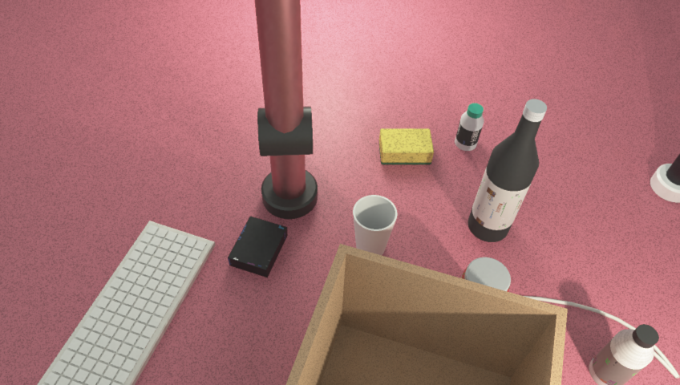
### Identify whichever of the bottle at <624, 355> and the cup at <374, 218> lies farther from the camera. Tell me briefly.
The cup.

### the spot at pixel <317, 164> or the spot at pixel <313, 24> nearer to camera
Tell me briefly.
I'd say the spot at pixel <317, 164>.

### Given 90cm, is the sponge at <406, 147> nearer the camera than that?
No

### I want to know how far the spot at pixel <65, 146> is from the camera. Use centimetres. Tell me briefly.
Somewhere near 116cm.

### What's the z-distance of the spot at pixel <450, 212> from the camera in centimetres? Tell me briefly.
Around 109cm.

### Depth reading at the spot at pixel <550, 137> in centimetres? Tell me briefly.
About 121cm from the camera.

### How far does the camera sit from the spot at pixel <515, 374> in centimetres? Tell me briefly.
Estimated at 87cm.

